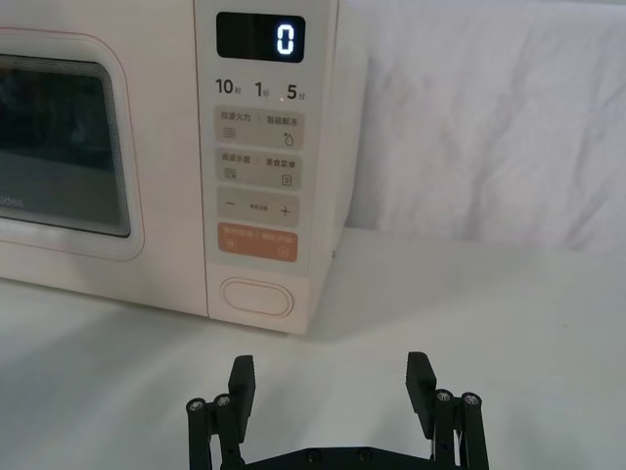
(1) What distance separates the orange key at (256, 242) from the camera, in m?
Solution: 0.272 m
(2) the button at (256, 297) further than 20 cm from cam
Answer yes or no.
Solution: yes
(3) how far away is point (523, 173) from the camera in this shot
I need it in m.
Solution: 0.554 m
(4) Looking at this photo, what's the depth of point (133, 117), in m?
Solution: 0.254 m
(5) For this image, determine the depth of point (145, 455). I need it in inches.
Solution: 8.5 in
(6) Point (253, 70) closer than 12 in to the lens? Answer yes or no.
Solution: yes
